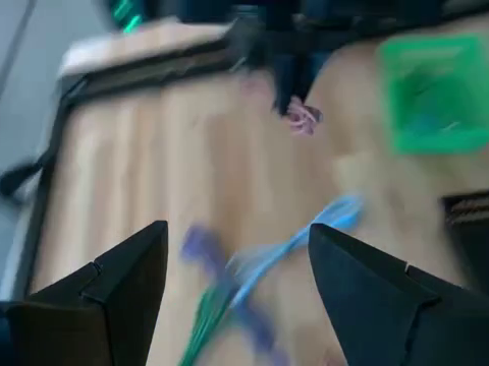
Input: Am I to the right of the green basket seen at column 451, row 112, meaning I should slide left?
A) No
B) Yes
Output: A)
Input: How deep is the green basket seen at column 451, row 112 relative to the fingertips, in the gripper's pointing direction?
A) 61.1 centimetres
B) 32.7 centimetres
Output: B)
